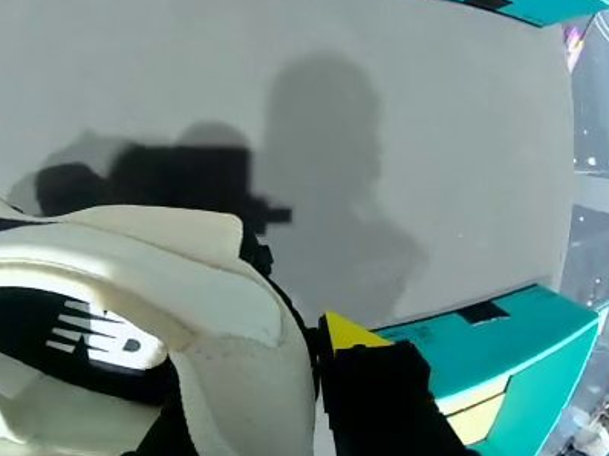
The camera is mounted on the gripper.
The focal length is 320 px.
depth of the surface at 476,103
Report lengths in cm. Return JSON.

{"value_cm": 32.7}

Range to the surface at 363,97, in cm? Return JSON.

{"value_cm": 30.5}

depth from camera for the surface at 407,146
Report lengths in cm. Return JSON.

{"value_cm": 32.5}

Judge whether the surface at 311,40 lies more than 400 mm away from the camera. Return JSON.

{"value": false}

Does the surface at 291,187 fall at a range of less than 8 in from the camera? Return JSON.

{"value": false}

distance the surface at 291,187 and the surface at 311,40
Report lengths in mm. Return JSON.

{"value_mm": 150}

